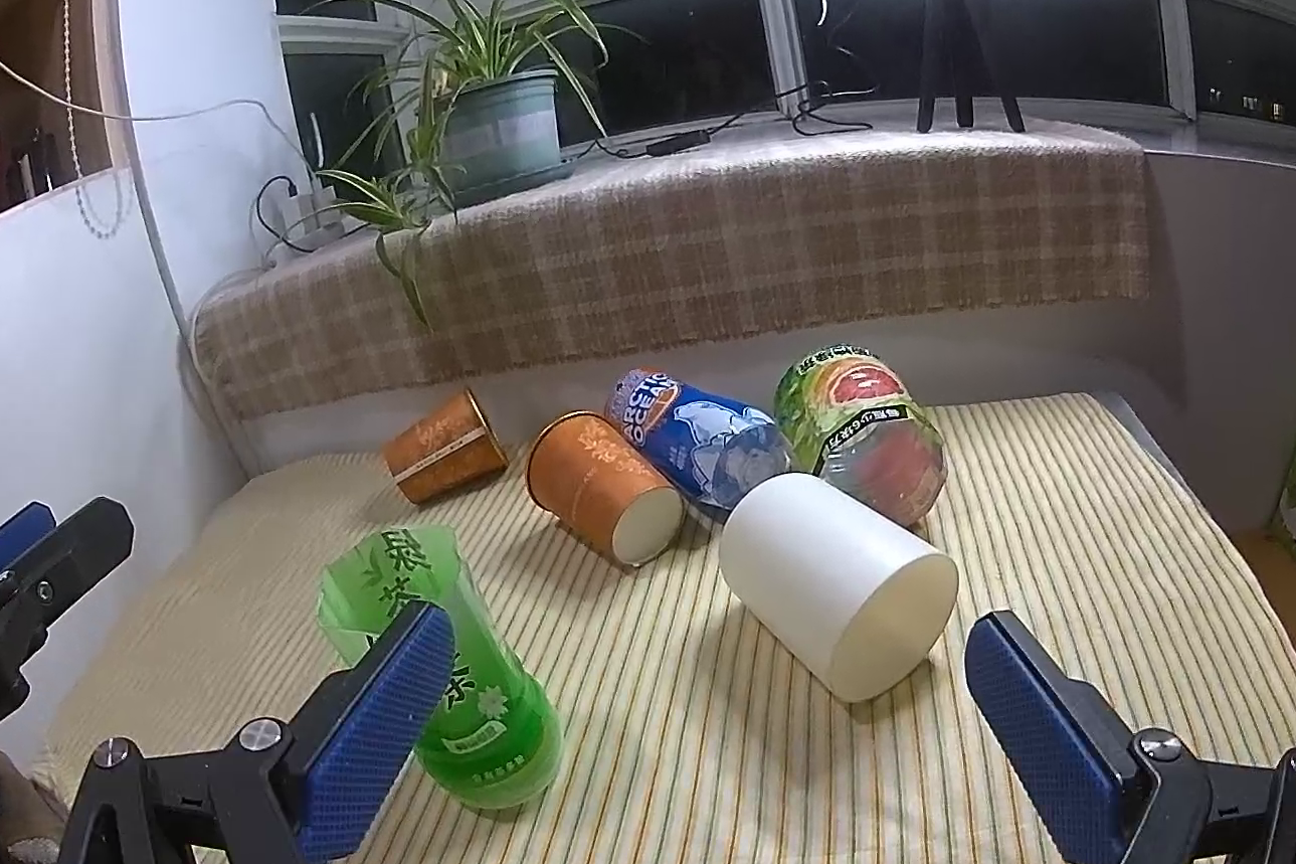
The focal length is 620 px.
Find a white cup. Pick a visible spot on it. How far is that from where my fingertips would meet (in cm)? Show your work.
Where the fingertips would meet: at (709, 593), depth ≈ 12.9 cm
White cup: at (848, 590), depth ≈ 22.1 cm
Forward = object depth - fingertip depth = 22.1 - 12.9 = 9.2 cm
Right of the fingertips ≈ 5.3 cm
Down from the fingertips ≈ 2.6 cm
Distance = sqrt(forward^2 + right^2 + down^2) = sqrt(9.2^2 + 5.3^2 + 2.6^2) = 10.9 cm
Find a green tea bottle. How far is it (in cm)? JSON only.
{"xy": [490, 740], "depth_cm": 20.1}
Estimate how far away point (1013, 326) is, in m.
0.449
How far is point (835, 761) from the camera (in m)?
0.223
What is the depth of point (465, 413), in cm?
43.6
